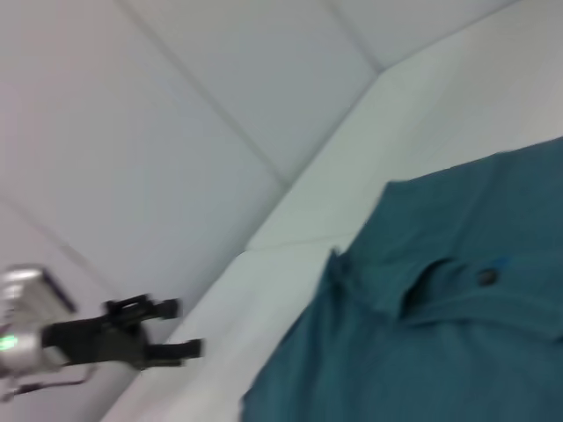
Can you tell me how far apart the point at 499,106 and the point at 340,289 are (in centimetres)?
33.2

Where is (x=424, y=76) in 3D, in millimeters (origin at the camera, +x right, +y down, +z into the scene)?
(265, -262, 1029)

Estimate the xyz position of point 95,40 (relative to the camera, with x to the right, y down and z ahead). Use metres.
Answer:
(-0.334, -0.303, 0.939)

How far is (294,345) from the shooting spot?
1.886ft

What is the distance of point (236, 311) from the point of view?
2.590ft

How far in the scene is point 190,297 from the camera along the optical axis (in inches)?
38.93

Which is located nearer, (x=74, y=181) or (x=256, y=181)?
(x=74, y=181)

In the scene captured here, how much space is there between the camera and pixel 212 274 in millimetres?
1012

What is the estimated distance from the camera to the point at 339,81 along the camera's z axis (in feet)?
3.963

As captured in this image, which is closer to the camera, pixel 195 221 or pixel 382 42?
pixel 195 221

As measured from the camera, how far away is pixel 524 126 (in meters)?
0.618

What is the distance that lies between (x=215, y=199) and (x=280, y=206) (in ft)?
0.417

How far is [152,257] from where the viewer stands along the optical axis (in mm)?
961

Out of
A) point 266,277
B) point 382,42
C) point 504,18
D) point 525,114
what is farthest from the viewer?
point 382,42

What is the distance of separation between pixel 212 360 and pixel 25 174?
44.3cm

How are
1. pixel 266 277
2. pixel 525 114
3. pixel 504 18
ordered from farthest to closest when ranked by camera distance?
pixel 504 18 → pixel 266 277 → pixel 525 114

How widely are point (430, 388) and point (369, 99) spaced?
871 millimetres

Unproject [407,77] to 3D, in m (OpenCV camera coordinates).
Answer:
(0.251, -0.282, 1.110)

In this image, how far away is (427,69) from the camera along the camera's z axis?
3.460 ft

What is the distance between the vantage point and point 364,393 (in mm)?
448

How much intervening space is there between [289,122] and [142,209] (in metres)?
0.367

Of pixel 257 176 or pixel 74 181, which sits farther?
pixel 257 176

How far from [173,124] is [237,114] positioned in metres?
0.135
